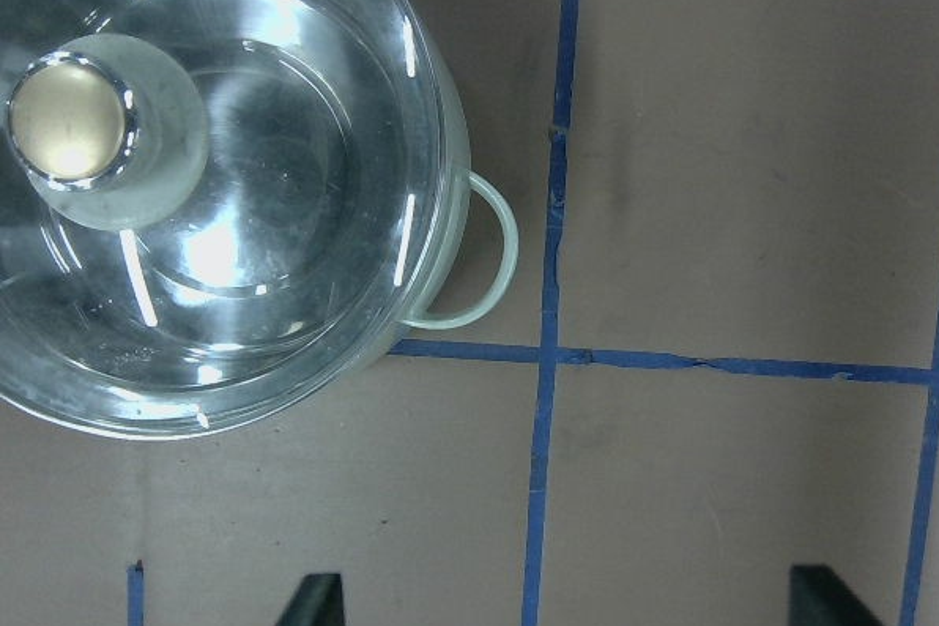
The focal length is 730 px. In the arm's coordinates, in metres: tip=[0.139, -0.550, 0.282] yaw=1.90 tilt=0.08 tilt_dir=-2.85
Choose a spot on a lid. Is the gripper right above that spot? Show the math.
Lid: at (257, 142)
Spot straight below the gripper: (528, 400)
Gap right in the picture ~ -0.135 m
Gap up in the picture ~ 0.143 m
Picture right, in the arm's axes = (cos(yaw), sin(yaw)) = (cos(1.90), sin(1.90)) = (-0.323, 0.946)
Picture up, in the arm's axes = (-sin(yaw), cos(yaw)) = (-0.946, -0.323)
Move = gap right * picture right + gap up * picture up = -0.135 * (-0.323, 0.946) + 0.143 * (-0.946, -0.323) = (-0.092, -0.174) m
Goal = tip + move = (0.139, -0.550) + (-0.092, -0.174) = (0.047, -0.724) m
Distance to move = sqrt((-0.092)**2 + (-0.174)**2) = 0.197 m
Lined up (within 0.02 m)? 0.197 >= 0.02, so no
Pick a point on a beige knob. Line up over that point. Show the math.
Beige knob: at (68, 114)
Spot straight below the gripper: (528, 400)
Gap right in the picture ~ -0.150 m
Gap up in the picture ~ 0.125 m
Picture right, in the arm's axes = (cos(yaw), sin(yaw)) = (cos(1.90), sin(1.90)) = (-0.323, 0.946)
Picture up, in the arm's axes = (-sin(yaw), cos(yaw)) = (-0.946, -0.323)
Move = gap right * picture right + gap up * picture up = -0.150 * (-0.323, 0.946) + 0.125 * (-0.946, -0.323) = (-0.070, -0.182) m
Goal = tip + move = (0.139, -0.550) + (-0.070, -0.182) = (0.069, -0.732) m
Distance to move = sqrt((-0.070)**2 + (-0.182)**2) = 0.195 m
Lined up before the move (within 0.02 m)? 0.195 >= 0.02, so no
